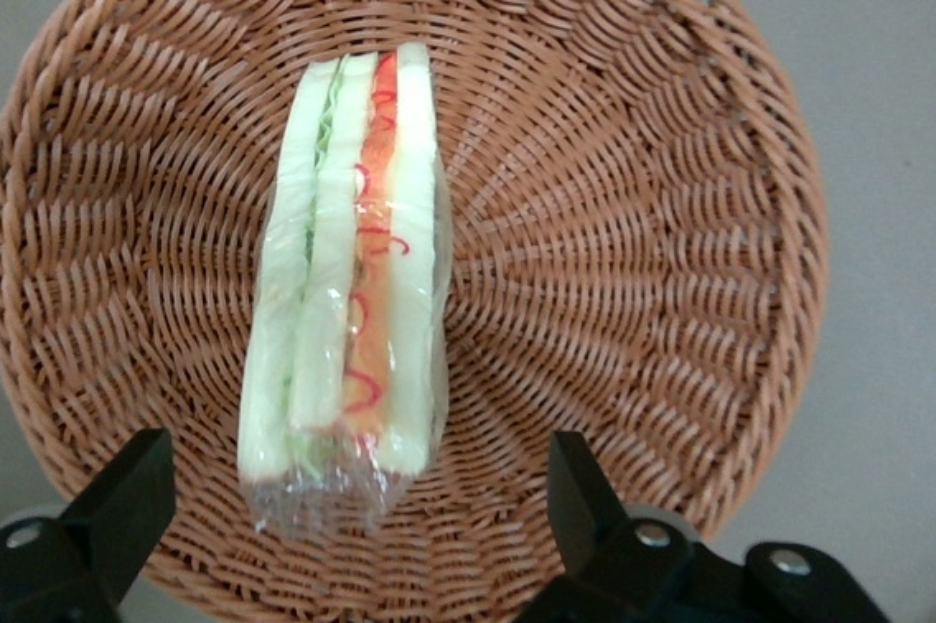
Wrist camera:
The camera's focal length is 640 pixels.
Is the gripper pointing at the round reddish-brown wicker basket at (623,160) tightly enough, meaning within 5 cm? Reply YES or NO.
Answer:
NO
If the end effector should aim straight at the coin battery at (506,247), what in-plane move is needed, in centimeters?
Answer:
I don't see any coin battery in this image.
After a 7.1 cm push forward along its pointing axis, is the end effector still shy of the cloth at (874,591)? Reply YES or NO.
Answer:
I'd need a view that shows the cloth, and this one doesn't.
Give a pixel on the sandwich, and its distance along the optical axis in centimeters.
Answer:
(345,294), 16.7 cm
